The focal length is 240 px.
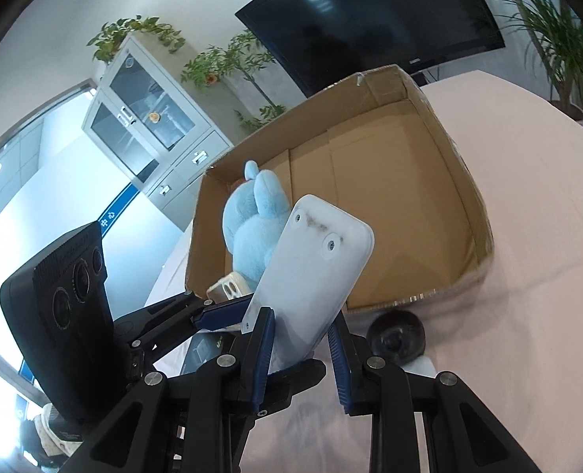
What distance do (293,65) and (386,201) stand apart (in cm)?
90.8

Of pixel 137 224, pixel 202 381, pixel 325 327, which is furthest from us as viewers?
pixel 137 224

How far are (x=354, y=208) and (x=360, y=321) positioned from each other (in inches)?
5.41

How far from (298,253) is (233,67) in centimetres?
123.4

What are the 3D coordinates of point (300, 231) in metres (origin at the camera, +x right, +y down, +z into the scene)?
(0.004, -0.002, 0.120)

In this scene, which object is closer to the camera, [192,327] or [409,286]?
[192,327]

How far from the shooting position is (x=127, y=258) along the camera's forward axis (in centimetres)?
124.8

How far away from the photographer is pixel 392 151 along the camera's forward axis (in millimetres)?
295

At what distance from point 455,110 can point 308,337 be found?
0.56m

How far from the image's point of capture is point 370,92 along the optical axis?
317mm

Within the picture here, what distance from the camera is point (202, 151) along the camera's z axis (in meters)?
1.09

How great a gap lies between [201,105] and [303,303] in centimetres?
111.5

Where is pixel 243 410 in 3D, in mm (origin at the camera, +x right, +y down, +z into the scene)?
(-15, 54, 61)

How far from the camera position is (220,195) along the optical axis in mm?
472

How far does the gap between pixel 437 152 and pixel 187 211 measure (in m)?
1.40

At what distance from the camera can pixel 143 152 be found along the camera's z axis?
114.8 cm

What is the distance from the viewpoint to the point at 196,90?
92.6 cm

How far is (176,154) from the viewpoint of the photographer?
1.12 metres

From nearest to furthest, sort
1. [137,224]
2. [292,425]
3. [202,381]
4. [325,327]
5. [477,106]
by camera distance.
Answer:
[202,381] < [325,327] < [292,425] < [477,106] < [137,224]

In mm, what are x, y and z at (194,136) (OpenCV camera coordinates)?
(-458, -478, 1033)

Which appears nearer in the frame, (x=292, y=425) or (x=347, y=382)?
(x=347, y=382)

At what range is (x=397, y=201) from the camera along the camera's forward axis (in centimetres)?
26.6

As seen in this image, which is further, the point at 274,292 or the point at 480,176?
the point at 480,176
